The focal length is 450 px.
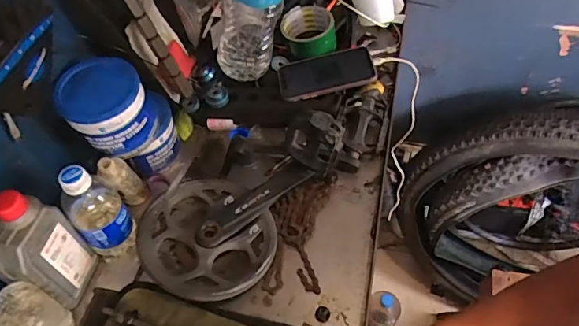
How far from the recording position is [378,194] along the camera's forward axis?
0.661 metres

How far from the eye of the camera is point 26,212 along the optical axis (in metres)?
0.504

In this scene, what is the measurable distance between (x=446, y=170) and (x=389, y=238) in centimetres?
46.9

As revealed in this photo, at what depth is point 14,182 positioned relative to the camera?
54.1 centimetres

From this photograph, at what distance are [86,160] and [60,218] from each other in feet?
0.448

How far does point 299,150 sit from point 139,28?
10.85 inches

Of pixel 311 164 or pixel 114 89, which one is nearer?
pixel 114 89

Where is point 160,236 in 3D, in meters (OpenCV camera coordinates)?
(-0.168, 0.096, 0.600)

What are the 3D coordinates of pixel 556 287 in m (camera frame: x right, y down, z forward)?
(0.229, 0.106, 0.382)

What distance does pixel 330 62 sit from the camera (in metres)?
0.727

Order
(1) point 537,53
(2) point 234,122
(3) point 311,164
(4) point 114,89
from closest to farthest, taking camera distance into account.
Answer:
(4) point 114,89, (3) point 311,164, (2) point 234,122, (1) point 537,53

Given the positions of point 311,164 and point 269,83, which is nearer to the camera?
point 311,164

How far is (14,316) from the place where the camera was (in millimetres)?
548

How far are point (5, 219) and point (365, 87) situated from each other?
519 millimetres

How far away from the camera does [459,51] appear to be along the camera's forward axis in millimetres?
1014

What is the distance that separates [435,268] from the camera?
4.363 ft

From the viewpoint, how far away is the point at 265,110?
73.3cm

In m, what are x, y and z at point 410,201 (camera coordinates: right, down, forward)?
(0.326, 0.103, 1.216)

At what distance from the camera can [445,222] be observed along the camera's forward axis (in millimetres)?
1203

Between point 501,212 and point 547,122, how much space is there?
0.496m

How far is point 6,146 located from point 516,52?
3.217 ft

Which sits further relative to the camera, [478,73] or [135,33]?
[478,73]

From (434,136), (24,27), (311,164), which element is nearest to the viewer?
(24,27)
